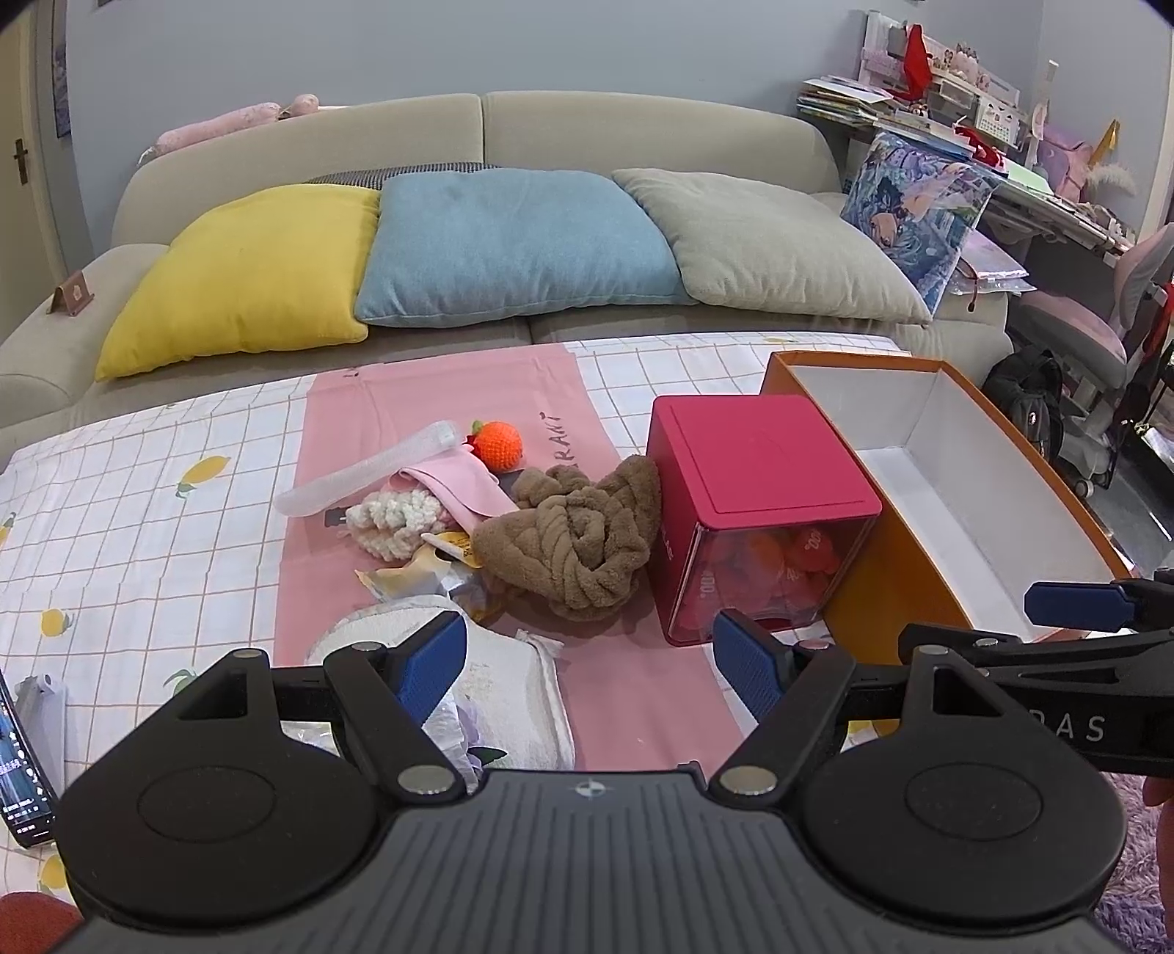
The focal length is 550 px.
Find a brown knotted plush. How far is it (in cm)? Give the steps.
Position in the image: (580, 547)
Edge pixels: (477, 552), (659, 531)
Apparent size = sqrt((659 - 477)^2 + (552 - 531)^2) = 183 px
True size: about 11.0 cm
Depth = focal length * true size / apparent size = 550 * 11.0 / 183 = 33.1 cm
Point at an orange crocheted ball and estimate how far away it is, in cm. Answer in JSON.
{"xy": [497, 445], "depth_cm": 43.5}
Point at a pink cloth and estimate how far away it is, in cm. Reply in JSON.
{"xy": [463, 489], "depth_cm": 36.7}
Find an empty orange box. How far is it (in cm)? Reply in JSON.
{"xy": [954, 500], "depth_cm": 45.1}
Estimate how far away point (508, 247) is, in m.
0.614
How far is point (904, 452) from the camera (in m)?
0.514
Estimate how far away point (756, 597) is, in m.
0.327
